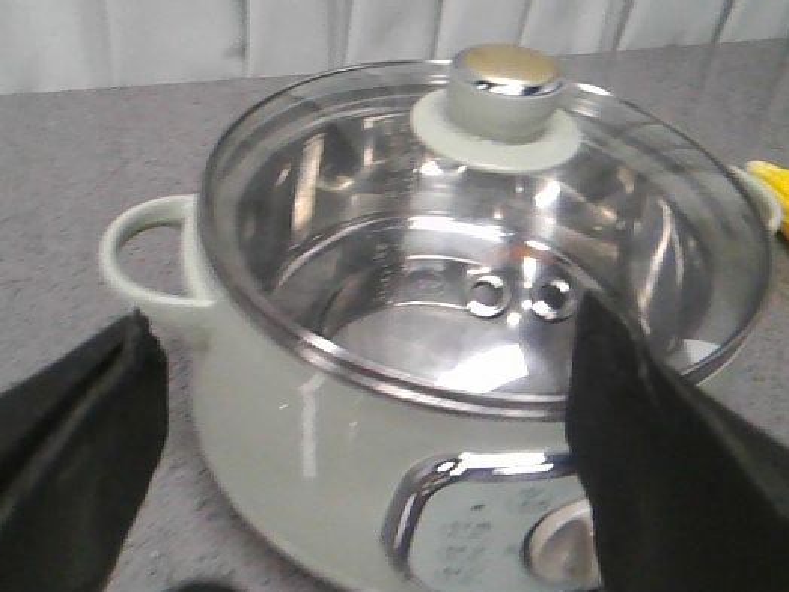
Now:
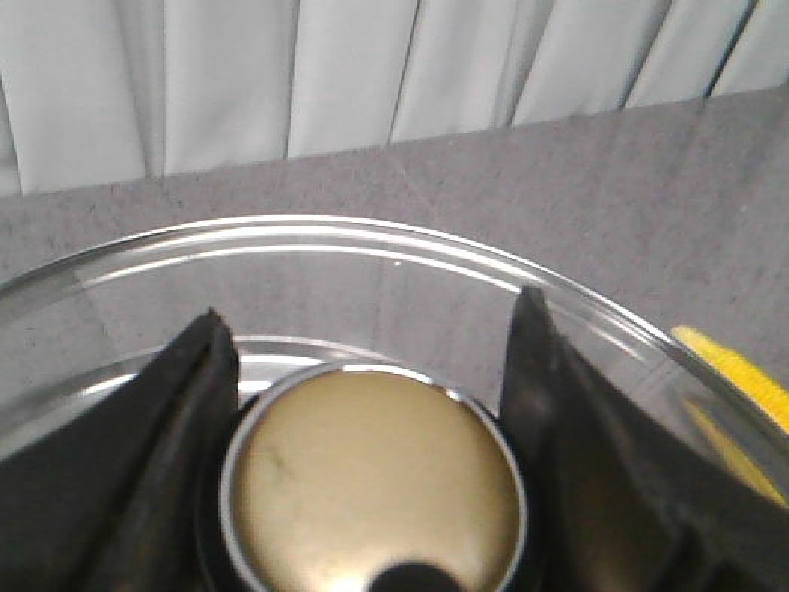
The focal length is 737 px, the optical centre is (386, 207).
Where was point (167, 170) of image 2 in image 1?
[346, 68]
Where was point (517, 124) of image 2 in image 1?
[622, 49]
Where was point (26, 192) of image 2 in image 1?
[250, 72]
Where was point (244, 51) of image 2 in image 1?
out of view
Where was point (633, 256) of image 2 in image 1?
[718, 137]
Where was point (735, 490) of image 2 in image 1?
on the gripper
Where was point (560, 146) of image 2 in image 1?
[659, 67]
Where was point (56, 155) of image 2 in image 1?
[273, 47]
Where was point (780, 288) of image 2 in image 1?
out of view
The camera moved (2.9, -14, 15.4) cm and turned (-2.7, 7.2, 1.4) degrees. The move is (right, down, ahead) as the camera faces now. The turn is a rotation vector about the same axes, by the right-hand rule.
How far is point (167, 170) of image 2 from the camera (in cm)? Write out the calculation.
Same point in image 1: (346, 68)
Lens distortion: small
Corrected for the turn = (346, 68) rotated by (2.7, -7.2, -1.4) degrees = (247, 31)
Shift in y = 31 - 170 = -139 px
Pixels from centre = 31 - 207 = -176 px
Depth = (focal length × move down - pixels from centre × move ahead) / shift = (737 × (-14) - (-176) × 15.4) / (-139) = (-10318 - (-2710.4)) / (-139) = -7607.6 / (-139) = 54.7 cm
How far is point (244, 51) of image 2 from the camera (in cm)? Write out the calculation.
Same point in image 1: out of view, so can't triangulate
Estimated depth ≈ 52.2 cm
